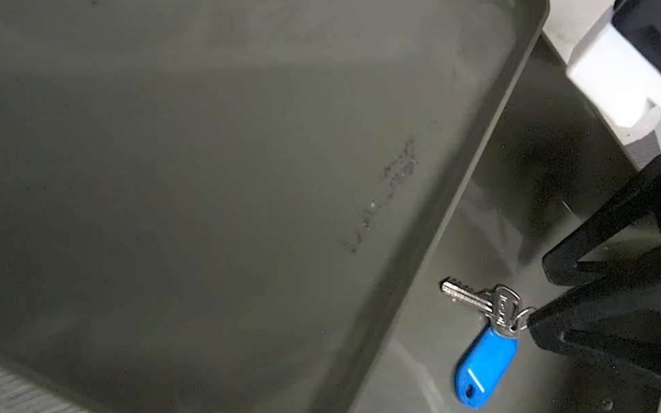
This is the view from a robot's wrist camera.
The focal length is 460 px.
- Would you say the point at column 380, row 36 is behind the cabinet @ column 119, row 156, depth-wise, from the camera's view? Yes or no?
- yes
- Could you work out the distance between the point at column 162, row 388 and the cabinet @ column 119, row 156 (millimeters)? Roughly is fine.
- 51 millimetres
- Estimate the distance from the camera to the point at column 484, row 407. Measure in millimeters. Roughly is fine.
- 214 millimetres
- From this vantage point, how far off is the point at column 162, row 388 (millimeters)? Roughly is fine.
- 113 millimetres
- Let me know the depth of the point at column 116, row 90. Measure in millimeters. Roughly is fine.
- 126 millimetres
